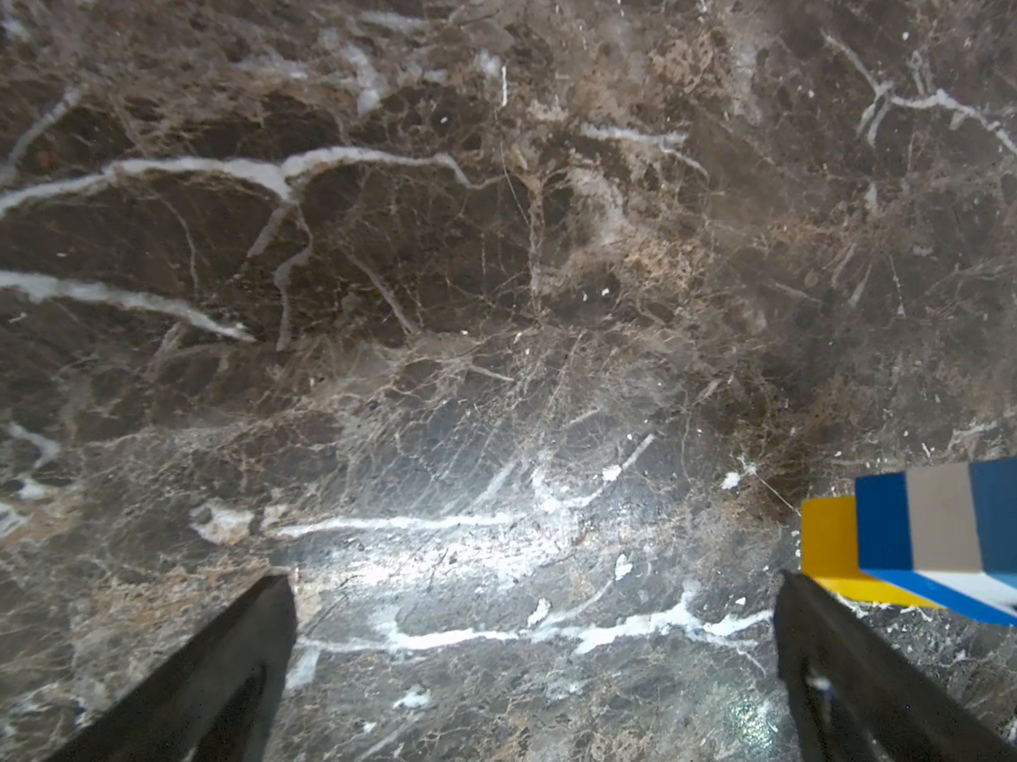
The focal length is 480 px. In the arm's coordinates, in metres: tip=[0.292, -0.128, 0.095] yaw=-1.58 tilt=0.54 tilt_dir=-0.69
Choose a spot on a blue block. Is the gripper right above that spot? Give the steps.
Blue block: pixel (1015, 534)
Spot straight below the gripper: (449, 466)
Gap right in the picture ≈ 0.144 m
Gap up in the picture ≈ -0.007 m
Picture right, in the arm's axes = (cos(yaw), sin(yaw)) = (cos(-1.58), sin(-1.58)) = (-0.009, -1.000)
Picture up, in the arm's axes = (-sin(yaw), cos(yaw)) = (1.000, -0.009)
Move = gap right · picture right + gap up · picture up = 0.144 · (-0.009, -1.000) + (-0.007) · (1.000, -0.009) = (-0.008, -0.144) m
Goal = tip + move = (0.292, -0.128) + (-0.008, -0.144) = (0.284, -0.272) m
Length of the move = √((-0.008)² + (-0.144)²) = 0.144 m
Lined up (within 0.02 m)? 0.144 ≥ 0.02, so no
